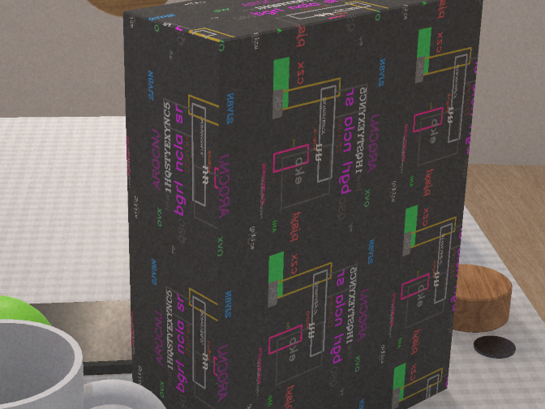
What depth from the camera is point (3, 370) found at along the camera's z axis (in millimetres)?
488

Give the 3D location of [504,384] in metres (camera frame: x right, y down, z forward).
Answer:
(0.126, 0.098, 0.629)

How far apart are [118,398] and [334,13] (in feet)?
0.606

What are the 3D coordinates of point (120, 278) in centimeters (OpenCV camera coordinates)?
(-9.8, 4.8, 73.9)

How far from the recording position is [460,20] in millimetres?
536

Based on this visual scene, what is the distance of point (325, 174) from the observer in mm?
505

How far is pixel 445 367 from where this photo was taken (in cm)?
61.5

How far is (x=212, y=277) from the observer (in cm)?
48.3

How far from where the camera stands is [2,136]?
3.259 feet

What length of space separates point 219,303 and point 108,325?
0.638ft

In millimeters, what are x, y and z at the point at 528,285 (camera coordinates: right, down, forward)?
(585, 185, 2639)

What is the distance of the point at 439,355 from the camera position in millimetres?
608

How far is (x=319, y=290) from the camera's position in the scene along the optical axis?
526 millimetres

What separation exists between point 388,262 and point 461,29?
11.5 centimetres

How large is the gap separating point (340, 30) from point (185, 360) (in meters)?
0.161

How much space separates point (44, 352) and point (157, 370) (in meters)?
0.070

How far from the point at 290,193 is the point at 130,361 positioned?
0.182 meters

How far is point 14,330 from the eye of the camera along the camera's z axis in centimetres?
48.1
